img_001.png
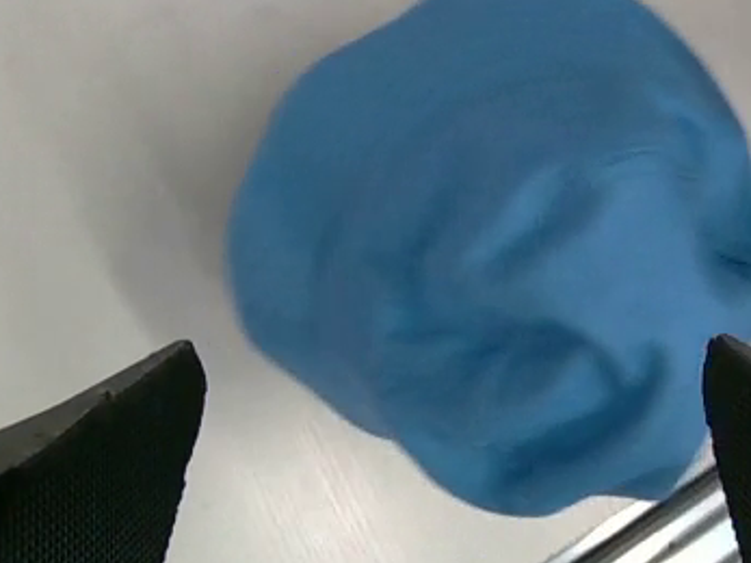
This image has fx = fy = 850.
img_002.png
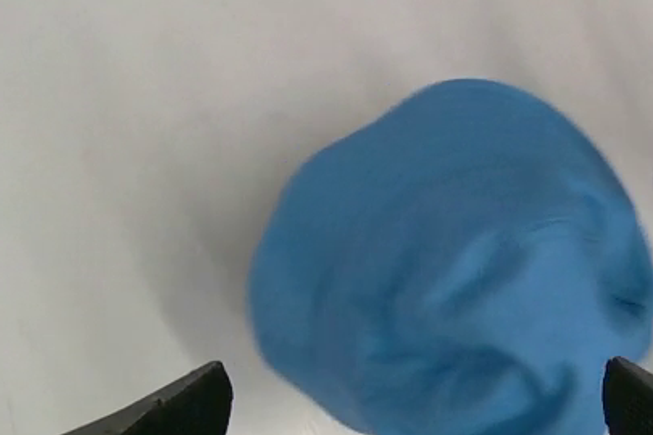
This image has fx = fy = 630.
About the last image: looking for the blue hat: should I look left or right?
right

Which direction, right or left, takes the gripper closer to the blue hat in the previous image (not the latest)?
right

